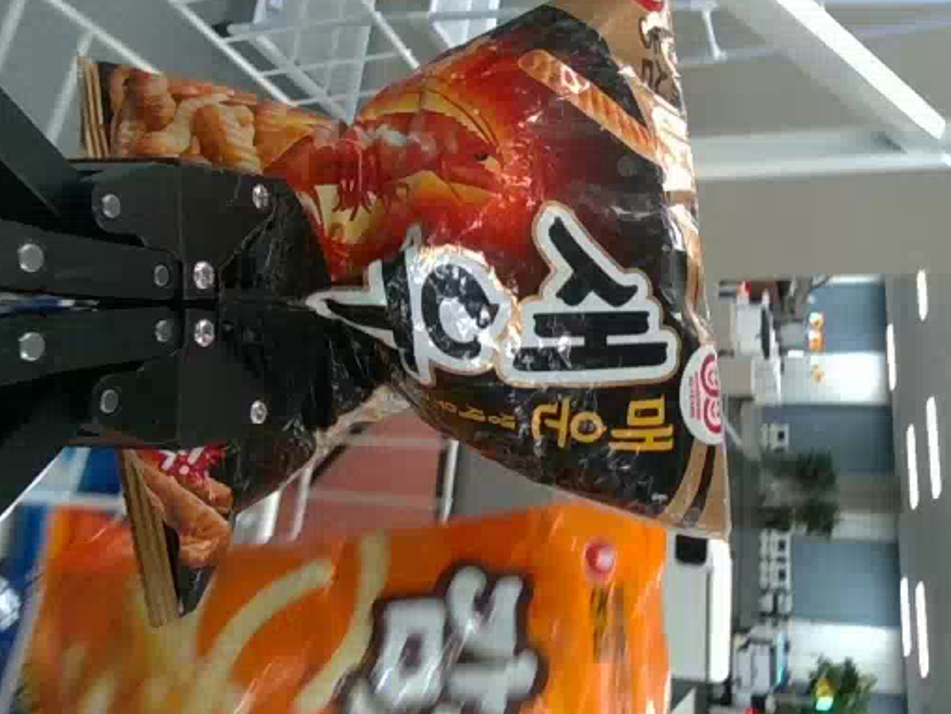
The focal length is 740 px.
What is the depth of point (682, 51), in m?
1.51
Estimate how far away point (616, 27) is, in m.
0.15
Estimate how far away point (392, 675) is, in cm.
24.5
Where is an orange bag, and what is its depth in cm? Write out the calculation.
Position in the image: (502, 632)
Edge pixels: (36, 628), (661, 628)
Span in the image = 661 - 36 = 625 px
Real span ≈ 21.9 cm
Distance from the camera = focal length * real span / span in the image = 740 * 21.9 / 625 = 25.9 cm
